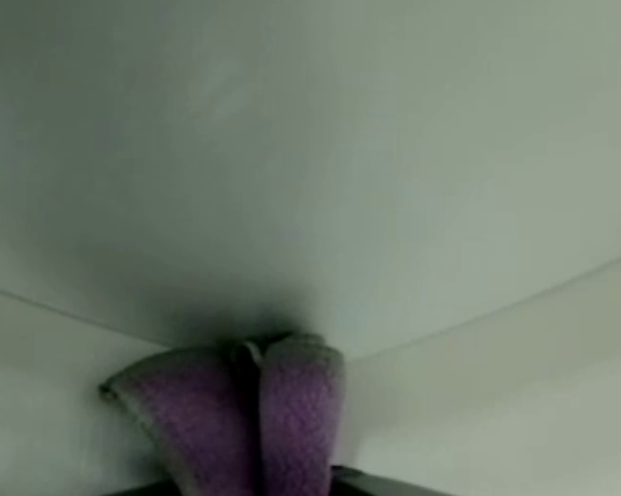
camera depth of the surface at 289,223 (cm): 6.9
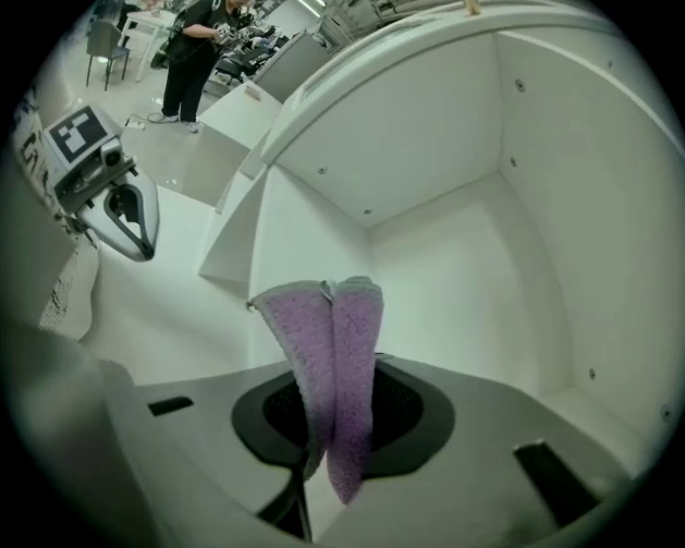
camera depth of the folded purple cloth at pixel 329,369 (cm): 6.6
